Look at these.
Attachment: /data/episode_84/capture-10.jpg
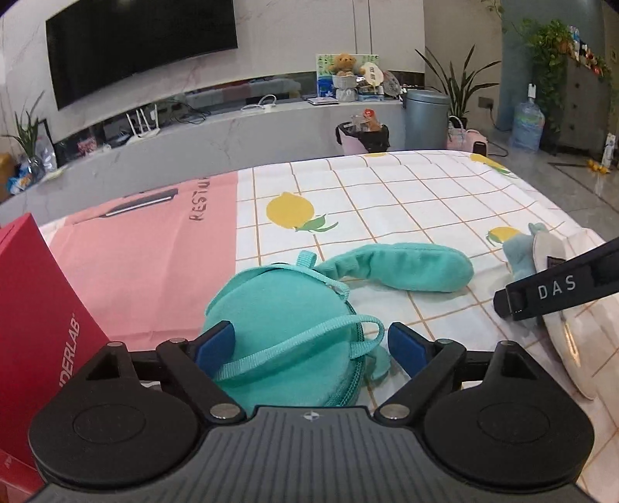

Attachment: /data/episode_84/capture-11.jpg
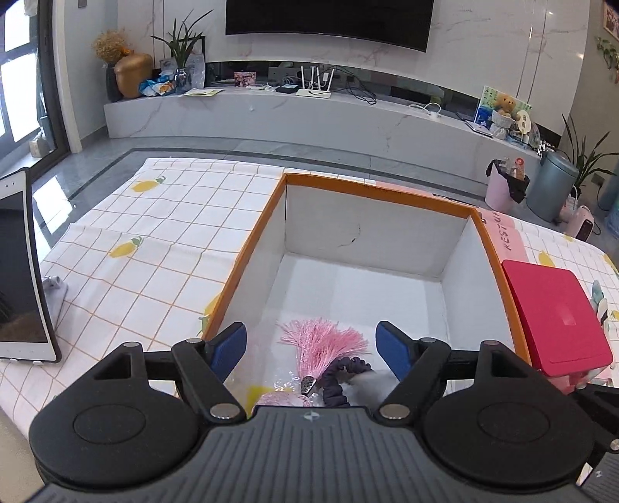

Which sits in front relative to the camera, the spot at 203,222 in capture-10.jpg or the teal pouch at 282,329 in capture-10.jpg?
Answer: teal pouch at 282,329 in capture-10.jpg
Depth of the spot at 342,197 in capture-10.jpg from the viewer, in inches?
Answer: 11.9
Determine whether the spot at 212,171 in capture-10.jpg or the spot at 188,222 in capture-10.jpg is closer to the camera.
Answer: spot at 188,222 in capture-10.jpg
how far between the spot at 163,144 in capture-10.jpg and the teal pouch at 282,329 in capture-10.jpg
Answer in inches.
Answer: 57.6
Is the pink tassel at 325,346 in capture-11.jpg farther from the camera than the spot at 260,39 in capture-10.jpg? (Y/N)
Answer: N
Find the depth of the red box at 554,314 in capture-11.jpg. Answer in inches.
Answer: 6.7
